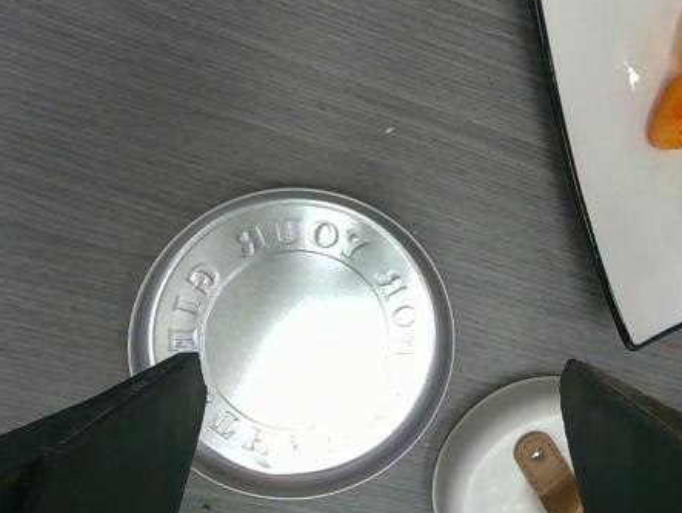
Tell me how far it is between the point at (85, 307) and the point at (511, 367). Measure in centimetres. Roughly 19.3 cm
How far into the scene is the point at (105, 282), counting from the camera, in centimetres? Roughly 26.0 cm
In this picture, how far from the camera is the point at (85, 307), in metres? Roughly 0.261 m
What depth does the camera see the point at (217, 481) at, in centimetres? Roughly 26.9 cm
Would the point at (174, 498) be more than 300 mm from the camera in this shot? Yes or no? No
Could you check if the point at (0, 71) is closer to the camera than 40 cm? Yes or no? Yes
